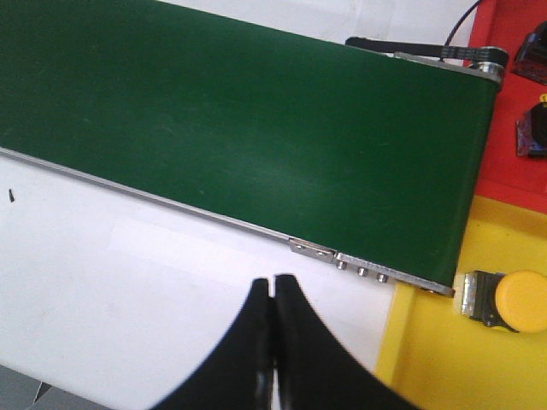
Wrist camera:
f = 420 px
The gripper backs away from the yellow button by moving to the left.
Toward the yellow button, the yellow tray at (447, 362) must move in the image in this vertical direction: up.
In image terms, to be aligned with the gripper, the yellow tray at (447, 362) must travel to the left.
